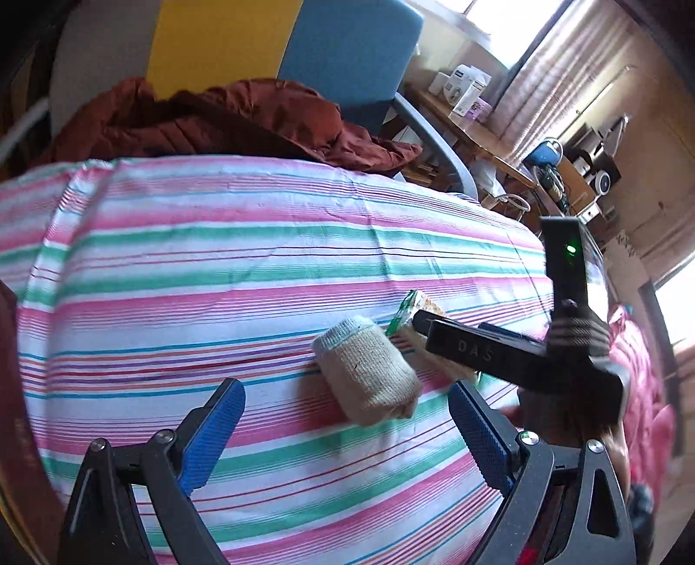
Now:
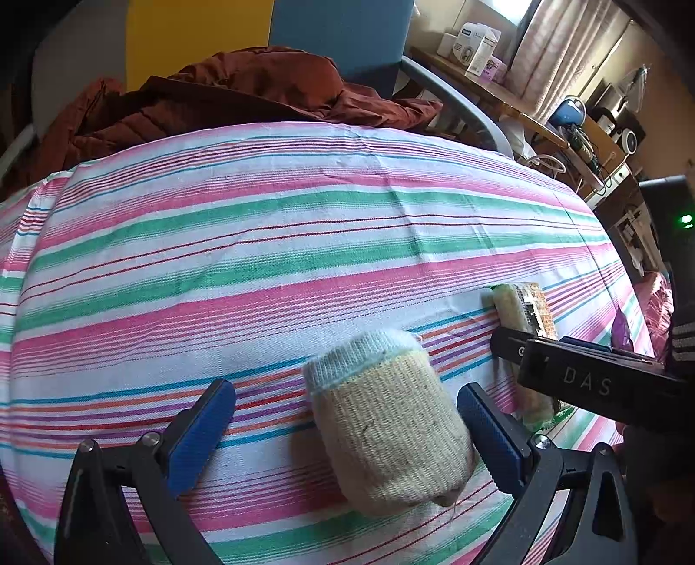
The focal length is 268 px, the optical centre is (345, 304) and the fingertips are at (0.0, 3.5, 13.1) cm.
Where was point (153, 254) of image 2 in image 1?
[210, 253]
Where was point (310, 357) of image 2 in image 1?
[319, 331]
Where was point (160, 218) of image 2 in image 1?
[213, 227]
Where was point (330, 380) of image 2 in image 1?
[331, 345]
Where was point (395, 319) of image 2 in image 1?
[369, 313]
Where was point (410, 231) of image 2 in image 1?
[382, 258]
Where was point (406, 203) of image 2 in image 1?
[381, 238]
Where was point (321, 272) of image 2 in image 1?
[324, 280]
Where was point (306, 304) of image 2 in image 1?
[316, 299]
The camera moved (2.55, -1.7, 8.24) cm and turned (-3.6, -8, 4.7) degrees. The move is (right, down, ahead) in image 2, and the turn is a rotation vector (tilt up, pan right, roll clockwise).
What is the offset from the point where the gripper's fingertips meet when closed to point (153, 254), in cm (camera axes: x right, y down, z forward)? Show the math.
Match in image 1: (210, 253)
Lens distortion: too large to triangulate
Depth by eye ~ 12.4 cm
Right of the camera ~ -11.1 cm
Down from the camera ~ -2.9 cm
Offset = (right, down, depth) - fingertips = (-11.1, -2.9, 12.4) - (0.0, 3.5, 13.1) = (-11.1, -6.4, -0.7) cm
Is that point where the fingertips would close? no
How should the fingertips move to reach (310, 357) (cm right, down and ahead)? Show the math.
Match in image 1: (319, 331)
Lens distortion: small
Without the rotation = (319, 331) rotated by (3.6, 8, -4.7) degrees = (358, 314)
Shift in x = 358 - 310 = 48 px
Pixels from centre = 358 - 345 = 13 px
Depth = (focal length * move right - pixels from centre * move ahead) / shift = (268 * 2.55 - 13 * 8.24) / 48 = (683.4 - 107.12) / 48 = 576.28 / 48 = 12.0 cm
Right of the camera = (x - centre x) * depth / focal length = (310 - 345) * 12.0 / 268 = -1.6 cm
Down from the camera = (y - centre y) * depth / focal length = (357 - 304) * 12.0 / 268 = 2.4 cm
Offset = (right, down, depth) - fingertips = (-1.6, 2.4, 12.0) - (0.0, 3.5, 13.1) = (-1.6, -1.1, -1.1) cm
Is that point where the fingertips would close? maybe
